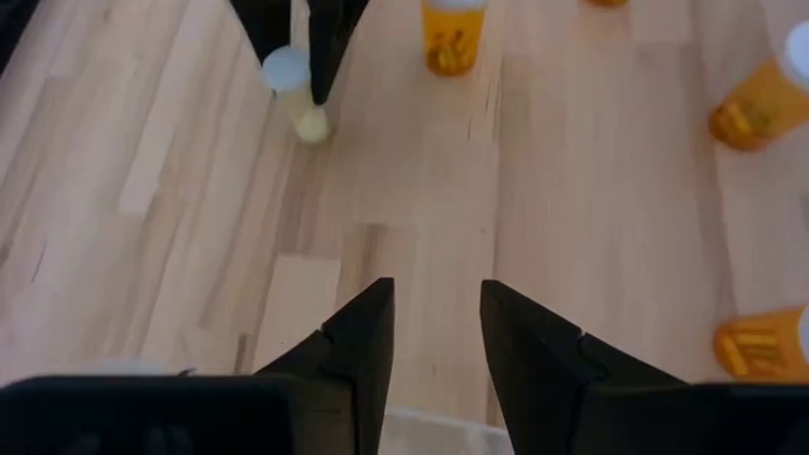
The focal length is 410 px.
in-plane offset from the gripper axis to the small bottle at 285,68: left: 8 centimetres / up: 6 centimetres
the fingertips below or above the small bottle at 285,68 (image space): below
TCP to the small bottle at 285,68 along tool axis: 15 centimetres
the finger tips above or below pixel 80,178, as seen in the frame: below
